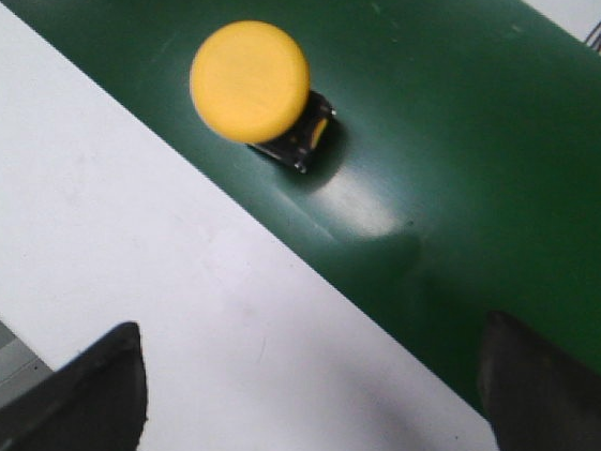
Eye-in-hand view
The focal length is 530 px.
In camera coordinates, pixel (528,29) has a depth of 22 cm.
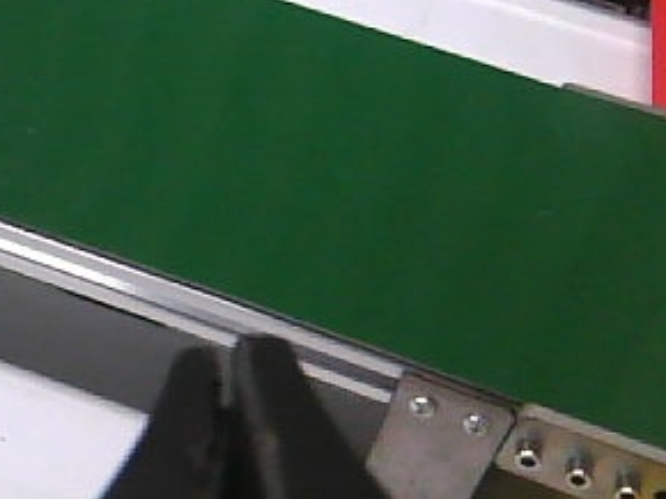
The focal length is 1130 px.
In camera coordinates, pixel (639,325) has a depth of 36 cm.
